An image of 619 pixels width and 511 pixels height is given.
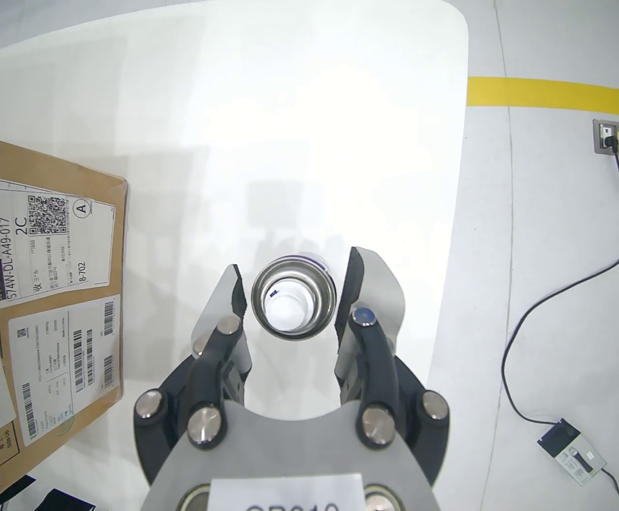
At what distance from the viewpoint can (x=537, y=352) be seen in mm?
716

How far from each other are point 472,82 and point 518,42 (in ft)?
0.851

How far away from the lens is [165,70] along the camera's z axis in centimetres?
20.3

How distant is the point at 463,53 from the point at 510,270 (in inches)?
30.51

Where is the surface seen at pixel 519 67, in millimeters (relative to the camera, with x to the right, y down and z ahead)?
(736, -653, 660)

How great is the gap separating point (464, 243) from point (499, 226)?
0.127 metres

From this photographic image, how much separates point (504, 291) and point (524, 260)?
0.383 ft

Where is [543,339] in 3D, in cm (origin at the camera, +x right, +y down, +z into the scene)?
(80.8, 24.7, 70.9)

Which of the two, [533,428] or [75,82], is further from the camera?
[533,428]

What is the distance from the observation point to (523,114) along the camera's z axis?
25.88 inches

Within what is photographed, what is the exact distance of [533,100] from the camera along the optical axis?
2.142ft

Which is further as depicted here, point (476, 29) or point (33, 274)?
point (476, 29)

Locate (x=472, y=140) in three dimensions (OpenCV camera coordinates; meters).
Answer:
(0.548, -0.384, 0.681)

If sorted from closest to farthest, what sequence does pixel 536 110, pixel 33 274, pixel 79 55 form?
pixel 33 274 → pixel 79 55 → pixel 536 110

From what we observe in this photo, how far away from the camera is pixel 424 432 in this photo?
0.064 m

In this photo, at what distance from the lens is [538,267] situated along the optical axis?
690 mm

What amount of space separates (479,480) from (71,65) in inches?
57.39

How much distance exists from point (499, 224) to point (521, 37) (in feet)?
2.171

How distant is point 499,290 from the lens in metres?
0.710

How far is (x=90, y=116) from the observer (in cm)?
21.7

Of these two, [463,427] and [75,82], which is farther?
[463,427]

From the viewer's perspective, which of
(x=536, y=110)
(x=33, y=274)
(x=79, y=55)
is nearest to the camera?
(x=33, y=274)

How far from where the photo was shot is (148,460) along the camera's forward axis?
0.202 ft
